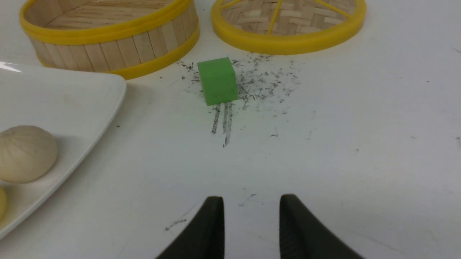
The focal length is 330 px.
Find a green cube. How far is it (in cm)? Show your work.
Pixel: (216, 73)
Opposite edges: (214, 59), (222, 102)
Size in pixels = √((222 - 214)² + (102 - 59)²) = 44 px
Real size ≈ 4.6 cm
Depth = focal length · real size / size in pixels = 330 · 4.6 / 44 = 34.5 cm
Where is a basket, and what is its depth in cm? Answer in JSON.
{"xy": [120, 37], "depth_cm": 36.4}
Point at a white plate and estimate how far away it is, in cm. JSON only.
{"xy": [65, 101], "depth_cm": 36.8}
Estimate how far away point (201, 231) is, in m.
0.089
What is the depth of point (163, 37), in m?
0.392
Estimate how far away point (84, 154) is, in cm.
28.5
